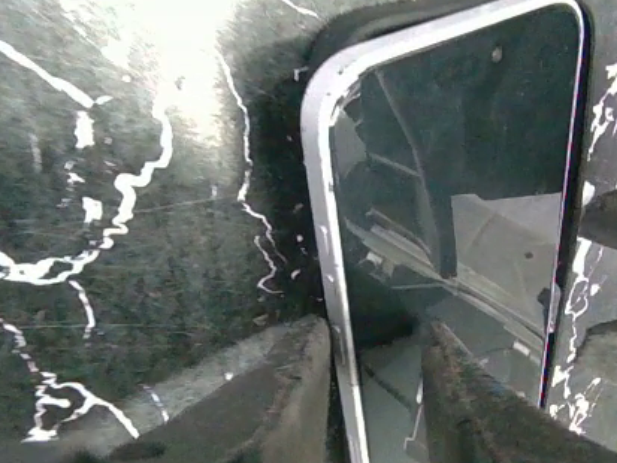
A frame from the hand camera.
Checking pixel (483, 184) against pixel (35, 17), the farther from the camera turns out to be pixel (483, 184).
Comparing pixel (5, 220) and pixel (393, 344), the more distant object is pixel (393, 344).
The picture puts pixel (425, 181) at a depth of 13.1 cm.
